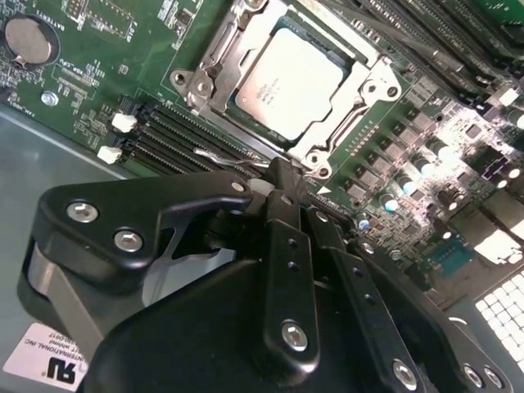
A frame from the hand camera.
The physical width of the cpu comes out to 43 millimetres.
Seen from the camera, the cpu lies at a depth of 159 millimetres.
